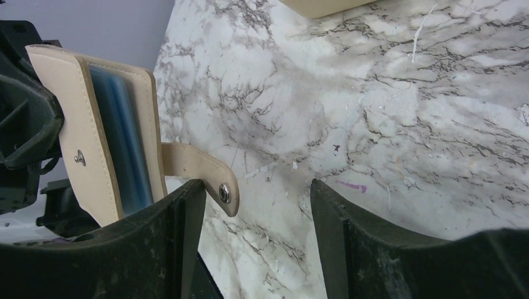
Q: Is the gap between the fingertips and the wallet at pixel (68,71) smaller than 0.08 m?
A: No.
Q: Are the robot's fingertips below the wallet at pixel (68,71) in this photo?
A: Yes.
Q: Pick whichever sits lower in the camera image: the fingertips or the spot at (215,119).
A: The fingertips.
